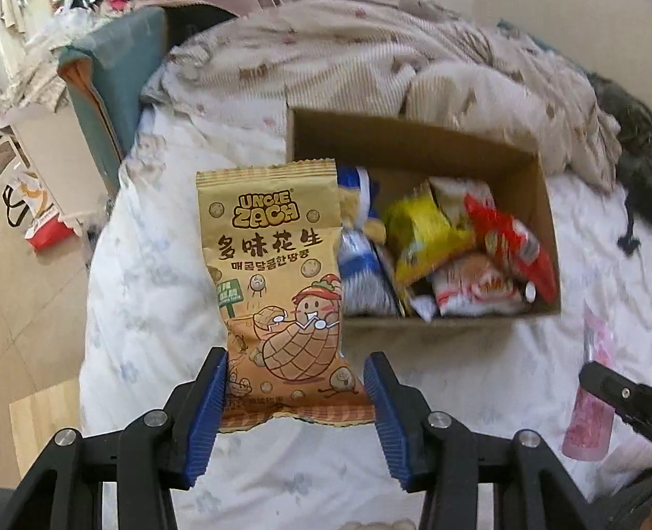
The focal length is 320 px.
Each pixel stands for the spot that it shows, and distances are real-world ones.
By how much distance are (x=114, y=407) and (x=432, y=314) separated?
313 millimetres

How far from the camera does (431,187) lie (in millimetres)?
345

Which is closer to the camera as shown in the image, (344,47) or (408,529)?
(408,529)

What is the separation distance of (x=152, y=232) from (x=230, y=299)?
1.011ft

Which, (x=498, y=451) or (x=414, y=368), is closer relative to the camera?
(x=498, y=451)

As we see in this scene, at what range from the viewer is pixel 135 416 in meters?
0.232

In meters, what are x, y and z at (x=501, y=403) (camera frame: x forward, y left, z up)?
(0.284, -0.193, -0.145)

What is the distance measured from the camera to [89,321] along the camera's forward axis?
0.292 meters

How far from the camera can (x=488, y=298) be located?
281 mm

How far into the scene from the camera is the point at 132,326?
286 millimetres

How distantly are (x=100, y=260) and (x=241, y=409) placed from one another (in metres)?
0.368

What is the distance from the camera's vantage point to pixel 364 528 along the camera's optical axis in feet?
0.662

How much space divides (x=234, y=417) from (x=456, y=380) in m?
0.270

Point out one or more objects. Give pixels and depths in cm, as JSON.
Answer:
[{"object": "cardboard box", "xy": [548, 234], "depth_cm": 28.6}, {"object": "peanut packet", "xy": [273, 276], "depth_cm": 11.5}]

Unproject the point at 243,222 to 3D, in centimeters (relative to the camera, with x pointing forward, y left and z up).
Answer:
(12.2, 3.2, 1.7)

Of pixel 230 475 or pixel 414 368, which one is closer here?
pixel 230 475

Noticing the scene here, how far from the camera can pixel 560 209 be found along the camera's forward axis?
480 mm

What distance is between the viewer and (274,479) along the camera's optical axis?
0.732 feet
